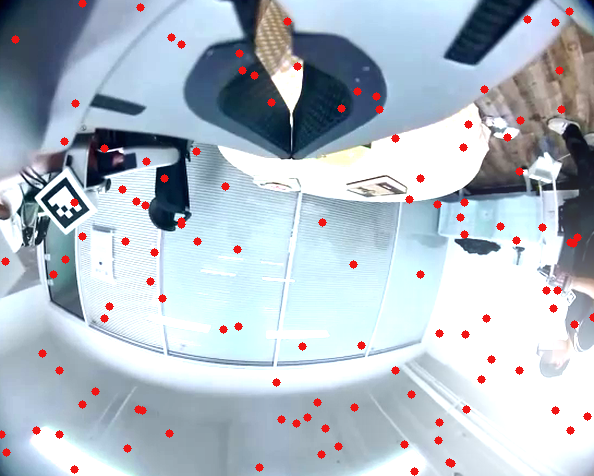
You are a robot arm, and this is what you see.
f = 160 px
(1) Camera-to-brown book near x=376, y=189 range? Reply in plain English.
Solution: In this image, the depth of the brown book near x=376, y=189 is roughly 0.68 metres.
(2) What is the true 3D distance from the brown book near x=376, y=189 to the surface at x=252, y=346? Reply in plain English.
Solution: The Euclidean distance from the brown book near x=376, y=189 to the surface at x=252, y=346 measures 1.62 metres.
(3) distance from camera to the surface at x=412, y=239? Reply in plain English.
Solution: The distance from the camera to the surface at x=412, y=239 is 1.66 metres.
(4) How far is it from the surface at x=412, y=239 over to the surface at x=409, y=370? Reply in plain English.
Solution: The actual distance between the surface at x=412, y=239 and the surface at x=409, y=370 is close to 1.93 metres.
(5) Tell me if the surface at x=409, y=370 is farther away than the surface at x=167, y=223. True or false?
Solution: true
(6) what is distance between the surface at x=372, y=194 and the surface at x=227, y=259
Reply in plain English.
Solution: The straight-line distance between the surface at x=372, y=194 and the surface at x=227, y=259 is 1.13 metres.
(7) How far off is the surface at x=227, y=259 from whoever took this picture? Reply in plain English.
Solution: The camera sees the surface at x=227, y=259 at a depth of 1.26 metres.
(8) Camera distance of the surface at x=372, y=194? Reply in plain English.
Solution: From the viewpoint of this photo, the surface at x=372, y=194 is 0.77 metres away.
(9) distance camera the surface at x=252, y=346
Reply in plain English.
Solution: The distance between the lens and the surface at x=252, y=346 is 1.36 metres.
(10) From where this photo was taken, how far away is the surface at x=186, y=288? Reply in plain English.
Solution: The distance between the lens and the surface at x=186, y=288 is 1.20 metres.
